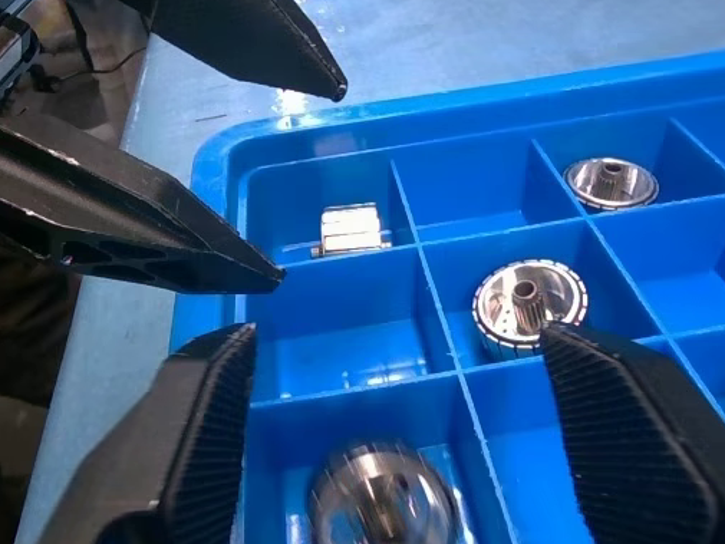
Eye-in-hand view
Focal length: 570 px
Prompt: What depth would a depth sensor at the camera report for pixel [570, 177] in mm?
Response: 230

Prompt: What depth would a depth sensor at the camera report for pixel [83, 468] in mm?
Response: 65

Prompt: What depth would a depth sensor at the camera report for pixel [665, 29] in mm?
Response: 388

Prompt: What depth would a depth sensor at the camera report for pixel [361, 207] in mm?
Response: 214

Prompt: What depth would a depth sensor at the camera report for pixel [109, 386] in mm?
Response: 207

